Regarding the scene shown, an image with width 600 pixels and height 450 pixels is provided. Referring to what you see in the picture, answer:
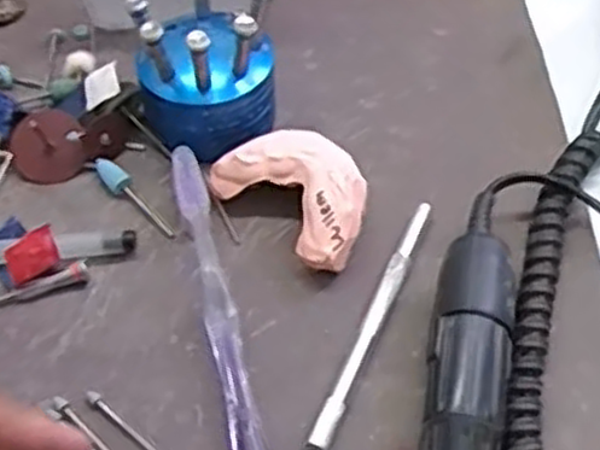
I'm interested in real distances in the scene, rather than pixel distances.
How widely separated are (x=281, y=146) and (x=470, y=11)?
144 mm

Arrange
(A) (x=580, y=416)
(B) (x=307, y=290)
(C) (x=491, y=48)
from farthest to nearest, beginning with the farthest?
(C) (x=491, y=48)
(B) (x=307, y=290)
(A) (x=580, y=416)

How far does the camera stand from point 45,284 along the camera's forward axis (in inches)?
13.69

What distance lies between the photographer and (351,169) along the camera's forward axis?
0.358 metres

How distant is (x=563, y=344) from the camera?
13.09 inches

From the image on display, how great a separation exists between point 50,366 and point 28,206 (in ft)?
0.270

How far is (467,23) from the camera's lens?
0.443m

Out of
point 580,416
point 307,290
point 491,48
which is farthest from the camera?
point 491,48

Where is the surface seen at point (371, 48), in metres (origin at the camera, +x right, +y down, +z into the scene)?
(0.035, -0.086, 0.433)

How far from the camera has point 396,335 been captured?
34.1 cm

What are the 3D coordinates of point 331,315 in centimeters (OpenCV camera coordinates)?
(1.2, 3.5, 34.5)

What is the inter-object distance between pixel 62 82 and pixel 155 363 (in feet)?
0.495

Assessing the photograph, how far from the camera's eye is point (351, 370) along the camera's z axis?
1.074ft

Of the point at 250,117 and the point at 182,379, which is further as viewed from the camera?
the point at 250,117

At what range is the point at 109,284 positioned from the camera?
14.00 inches

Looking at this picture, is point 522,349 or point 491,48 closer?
point 522,349

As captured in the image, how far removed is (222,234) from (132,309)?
0.159 ft

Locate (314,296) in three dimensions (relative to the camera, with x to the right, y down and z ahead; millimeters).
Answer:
(6, 28, 351)

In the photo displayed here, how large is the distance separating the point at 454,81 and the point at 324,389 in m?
0.172

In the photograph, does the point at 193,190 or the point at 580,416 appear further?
the point at 193,190

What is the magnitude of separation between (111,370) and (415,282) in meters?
0.122

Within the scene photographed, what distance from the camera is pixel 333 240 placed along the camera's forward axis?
344 millimetres

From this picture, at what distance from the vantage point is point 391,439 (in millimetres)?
316
